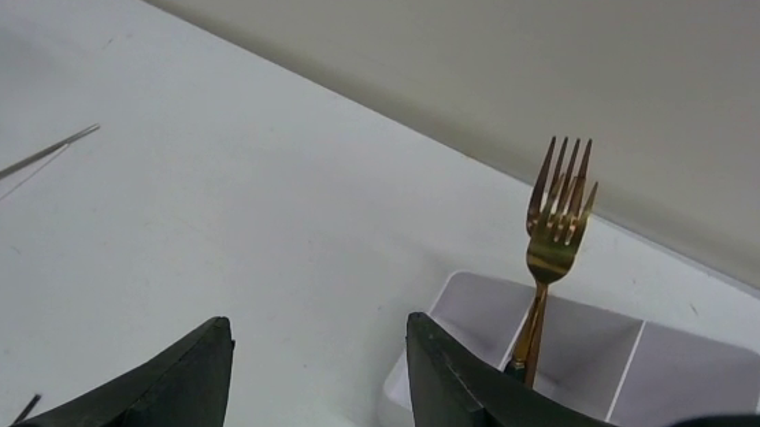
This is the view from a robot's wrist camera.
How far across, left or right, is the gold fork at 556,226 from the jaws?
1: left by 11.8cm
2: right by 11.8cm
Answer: 2
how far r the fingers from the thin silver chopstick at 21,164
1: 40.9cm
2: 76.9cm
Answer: 1
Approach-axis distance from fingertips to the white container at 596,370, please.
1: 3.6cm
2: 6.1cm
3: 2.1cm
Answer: 2
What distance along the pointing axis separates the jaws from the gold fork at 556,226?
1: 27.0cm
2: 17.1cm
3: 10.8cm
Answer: 3
